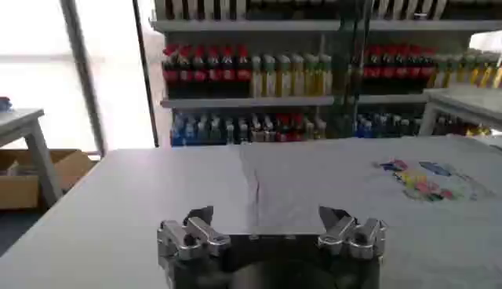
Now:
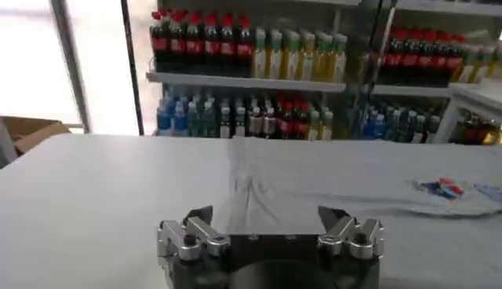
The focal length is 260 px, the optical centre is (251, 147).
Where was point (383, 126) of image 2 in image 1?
[372, 132]
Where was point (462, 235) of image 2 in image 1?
[401, 192]
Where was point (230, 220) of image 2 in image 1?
[245, 192]
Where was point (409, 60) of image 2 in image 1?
[388, 72]
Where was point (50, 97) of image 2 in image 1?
[70, 129]
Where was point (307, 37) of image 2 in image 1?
[296, 59]
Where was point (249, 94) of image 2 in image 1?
[250, 112]
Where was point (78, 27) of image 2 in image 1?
[95, 66]
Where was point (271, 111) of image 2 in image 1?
[270, 125]
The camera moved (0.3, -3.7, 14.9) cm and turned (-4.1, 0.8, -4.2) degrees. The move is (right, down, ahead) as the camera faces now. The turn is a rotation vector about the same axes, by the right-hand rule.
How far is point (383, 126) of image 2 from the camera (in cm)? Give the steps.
Same point in image 1: (372, 132)
Lens distortion: small
Corrected for the turn = (372, 132) rotated by (4.1, -0.8, 4.2) degrees = (370, 122)
Parallax in x = 370 - 383 = -13 px
Pixels from centre = 370 - 251 = 119 px
Depth = (focal length × move right - pixels from centre × move ahead) / parallax = (260 × 0.3 - 119 × 14.9) / (-13) = (78 - 1773.1) / (-13) = -1695.1 / (-13) = 130.4 cm
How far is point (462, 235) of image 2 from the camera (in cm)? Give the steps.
Same point in image 1: (401, 192)
Lens distortion: small
Corrected for the turn = (401, 192) rotated by (4.1, -0.8, 4.2) degrees = (392, 183)
Parallax in x = 392 - 462 = -70 px
Pixels from centre = 392 - 251 = 141 px
Depth = (focal length × move right - pixels from centre × move ahead) / parallax = (260 × 0.3 - 141 × 14.9) / (-70) = (78 - 2100.9) / (-70) = -2022.9 / (-70) = 28.9 cm
